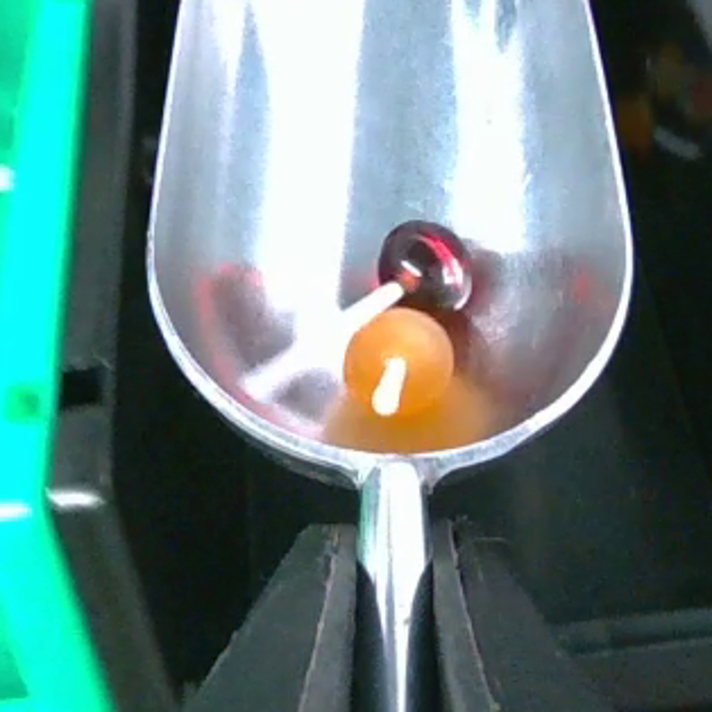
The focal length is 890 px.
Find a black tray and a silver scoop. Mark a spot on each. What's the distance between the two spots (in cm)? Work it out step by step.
Black tray: pixel (710, 531), depth ≈ 18.1 cm
Silver scoop: pixel (384, 66), depth ≈ 13.3 cm
Offset across the image ≈ 10.9 cm
Depth offset = 18.1 − 13.3 = 4.8 cm
Total distance = √(offset across the image² + depth offset²) = √(10.9² + 4.8²) = 11.9 cm
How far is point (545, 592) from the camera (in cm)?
17.9
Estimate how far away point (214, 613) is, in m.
0.159
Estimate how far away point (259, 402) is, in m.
0.104
